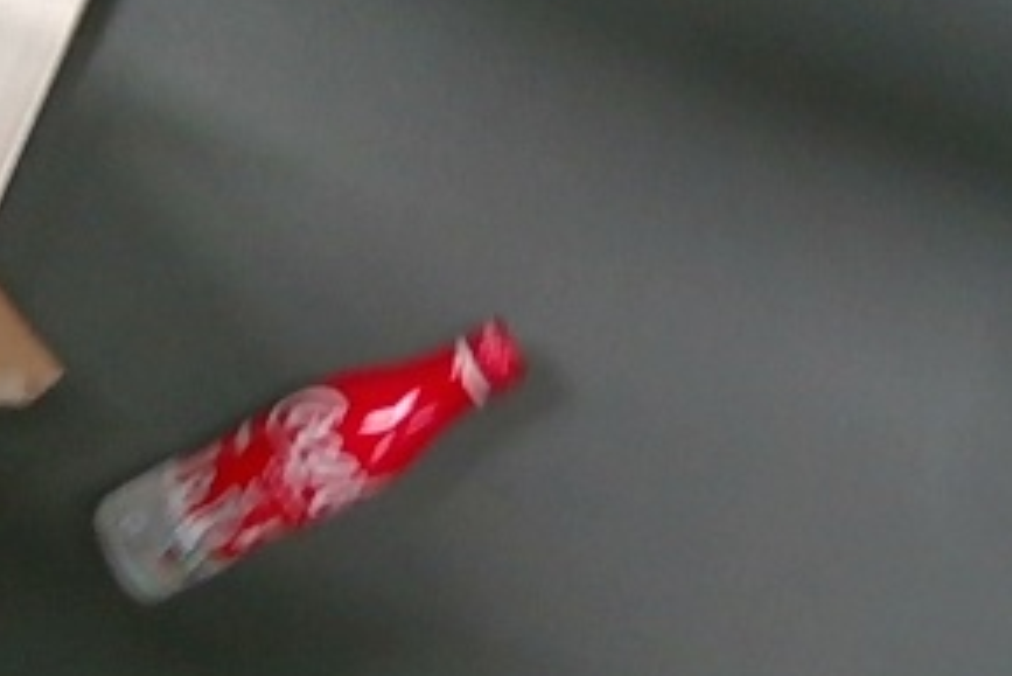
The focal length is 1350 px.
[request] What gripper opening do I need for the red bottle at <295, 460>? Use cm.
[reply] Around 5.2 cm across.
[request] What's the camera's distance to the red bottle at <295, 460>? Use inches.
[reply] 22.2 in or so.
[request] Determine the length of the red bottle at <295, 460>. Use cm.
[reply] Approximately 19.5 cm.
